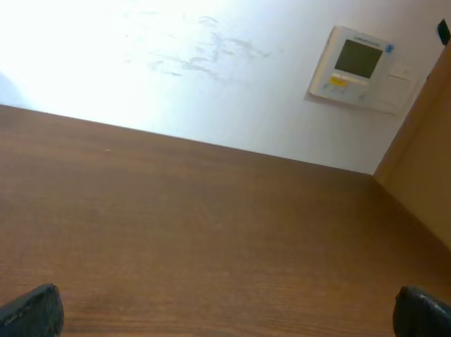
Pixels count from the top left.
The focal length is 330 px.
How wide should I open the fingers to get around the small white thermostat?
Answer:
Roughly 12.3 cm.
I want to know how far the small white thermostat is from the camera.
Answer:
The depth is 62.7 cm.
